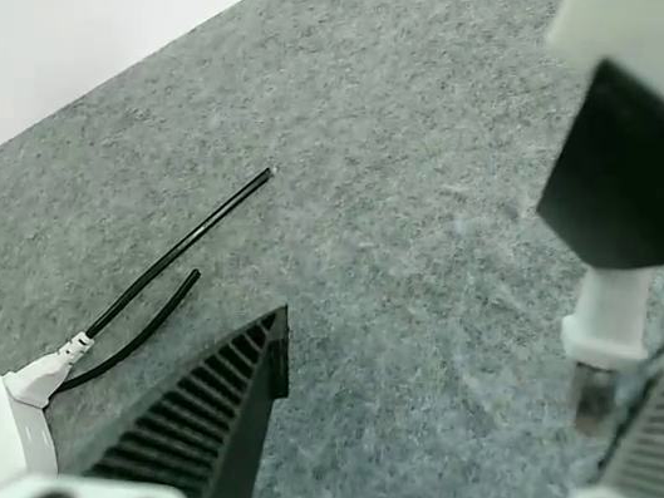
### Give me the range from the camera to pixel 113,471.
Approximately 8.2 cm

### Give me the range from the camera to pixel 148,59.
Approximately 44.4 cm

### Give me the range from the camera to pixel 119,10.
Approximately 40.4 cm

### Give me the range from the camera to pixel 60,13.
Approximately 39.0 cm

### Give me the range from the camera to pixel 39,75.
Approximately 41.3 cm

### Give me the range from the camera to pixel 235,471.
Approximately 9.7 cm

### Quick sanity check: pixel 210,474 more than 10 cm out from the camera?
No

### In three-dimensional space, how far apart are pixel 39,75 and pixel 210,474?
Approximately 41.5 cm

